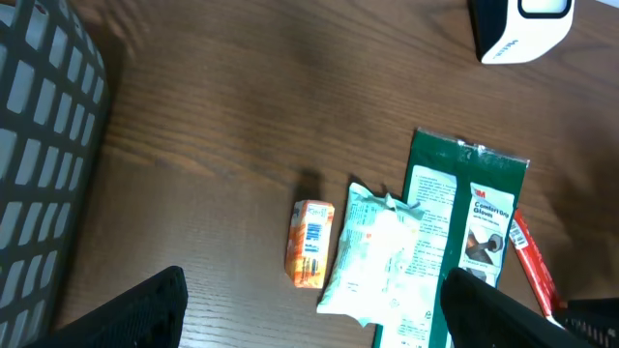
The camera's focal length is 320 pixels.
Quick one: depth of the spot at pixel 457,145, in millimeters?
Somewhere near 365 millimeters.
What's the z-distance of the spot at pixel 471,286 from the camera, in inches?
Around 3.1 inches.
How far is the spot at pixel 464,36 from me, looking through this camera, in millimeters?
Close to 396 millimeters.
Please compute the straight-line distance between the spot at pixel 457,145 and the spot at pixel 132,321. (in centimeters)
My estimate is 37.0 centimeters.
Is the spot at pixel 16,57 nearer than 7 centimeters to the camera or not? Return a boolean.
false
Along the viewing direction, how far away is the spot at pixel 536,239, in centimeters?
I'd estimate 38.0 centimeters.
